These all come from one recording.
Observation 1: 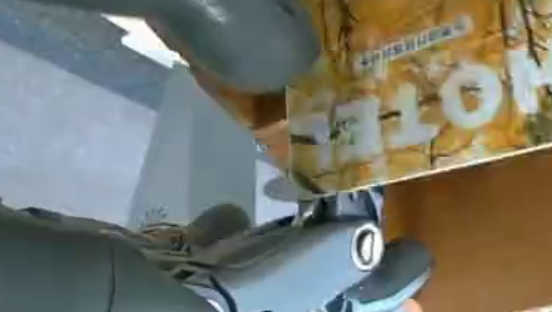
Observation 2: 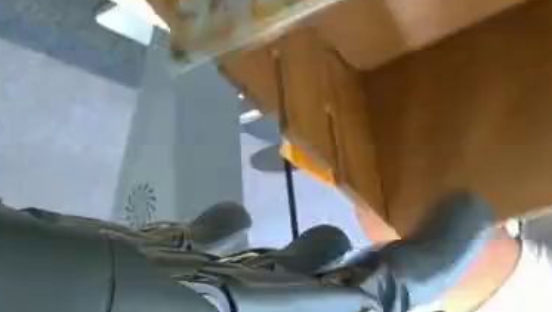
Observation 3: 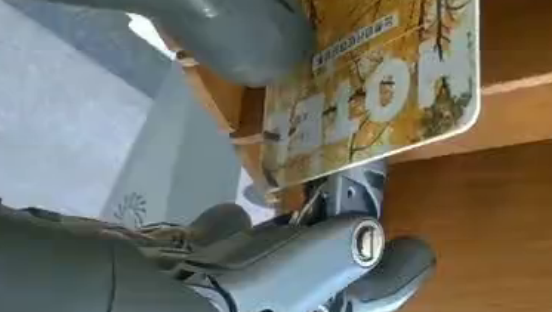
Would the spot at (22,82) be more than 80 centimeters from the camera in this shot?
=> yes
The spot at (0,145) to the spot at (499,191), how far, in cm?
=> about 252.3 centimeters
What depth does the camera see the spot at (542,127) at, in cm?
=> about 20.2 centimeters
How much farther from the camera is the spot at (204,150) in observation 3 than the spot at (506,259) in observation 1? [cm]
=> 120.2 centimeters
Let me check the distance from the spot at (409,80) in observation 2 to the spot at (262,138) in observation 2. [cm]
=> about 221.9 centimeters
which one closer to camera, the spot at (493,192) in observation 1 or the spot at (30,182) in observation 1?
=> the spot at (493,192) in observation 1
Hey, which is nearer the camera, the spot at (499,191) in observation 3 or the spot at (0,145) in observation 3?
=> the spot at (499,191) in observation 3
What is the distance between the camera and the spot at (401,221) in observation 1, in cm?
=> about 20.8 centimeters
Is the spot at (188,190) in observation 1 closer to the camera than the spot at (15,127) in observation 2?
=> yes
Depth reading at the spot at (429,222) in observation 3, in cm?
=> about 21.7 centimeters
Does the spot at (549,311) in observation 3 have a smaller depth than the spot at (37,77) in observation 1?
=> yes
